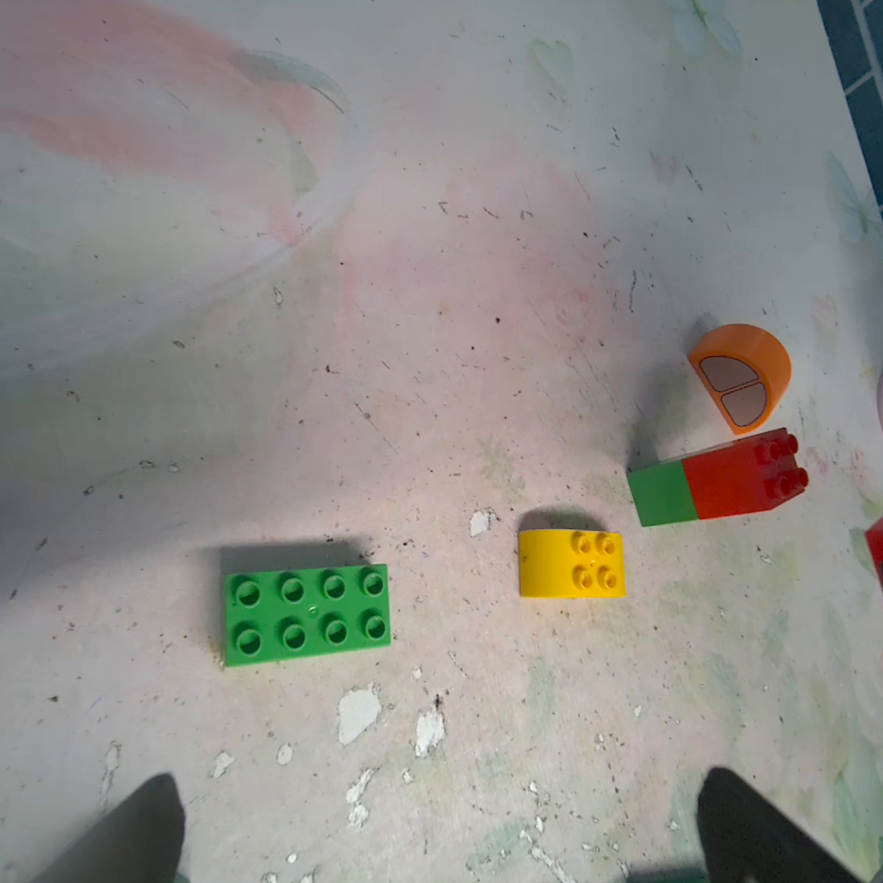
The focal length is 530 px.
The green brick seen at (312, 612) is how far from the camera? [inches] 8.0
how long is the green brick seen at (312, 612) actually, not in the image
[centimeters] 6.2
